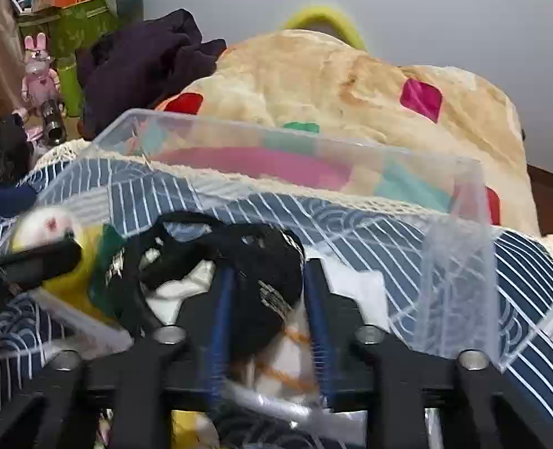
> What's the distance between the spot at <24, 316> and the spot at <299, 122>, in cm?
48.4 centimeters
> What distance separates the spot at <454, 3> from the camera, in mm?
1017 millimeters
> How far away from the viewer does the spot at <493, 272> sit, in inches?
5.2 inches
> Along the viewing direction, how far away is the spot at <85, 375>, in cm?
6.9 centimeters
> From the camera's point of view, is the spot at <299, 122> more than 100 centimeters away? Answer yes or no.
no
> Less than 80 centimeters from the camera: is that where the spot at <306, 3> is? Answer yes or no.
no
